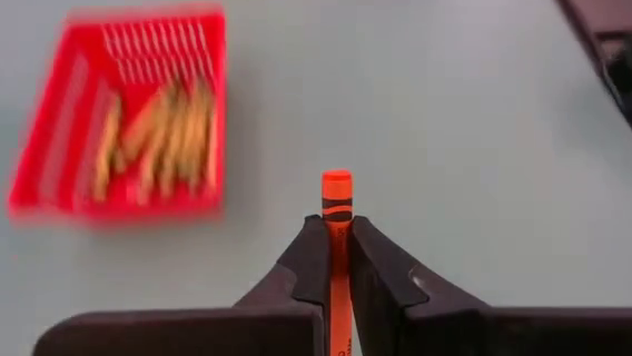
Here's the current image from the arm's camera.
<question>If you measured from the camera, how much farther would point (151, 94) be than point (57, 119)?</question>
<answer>6.4 centimeters</answer>
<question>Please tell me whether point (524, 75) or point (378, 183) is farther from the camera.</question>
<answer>point (524, 75)</answer>
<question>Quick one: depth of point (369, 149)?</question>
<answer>26.9 centimeters</answer>
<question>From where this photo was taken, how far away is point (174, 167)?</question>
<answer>25.1 centimeters</answer>
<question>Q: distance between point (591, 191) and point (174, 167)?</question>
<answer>29.7 centimeters</answer>
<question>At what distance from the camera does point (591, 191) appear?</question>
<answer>26.0 centimeters</answer>
